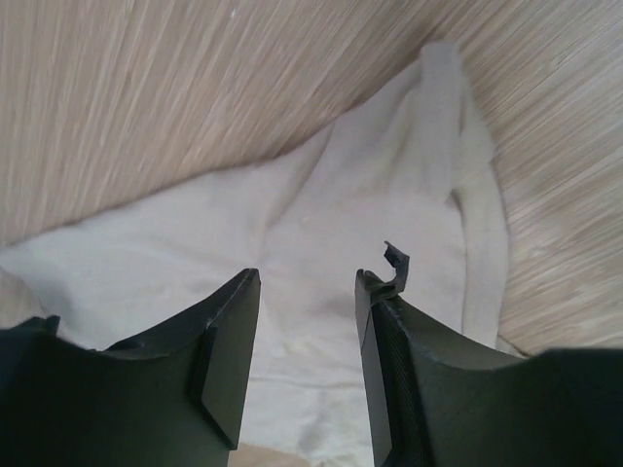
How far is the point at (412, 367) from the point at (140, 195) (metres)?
0.339 m
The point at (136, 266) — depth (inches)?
15.9 in
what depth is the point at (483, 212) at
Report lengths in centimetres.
21.8 cm
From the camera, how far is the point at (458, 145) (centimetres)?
20.5 cm
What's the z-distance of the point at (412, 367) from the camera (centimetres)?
7.0 cm
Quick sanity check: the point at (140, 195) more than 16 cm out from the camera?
yes
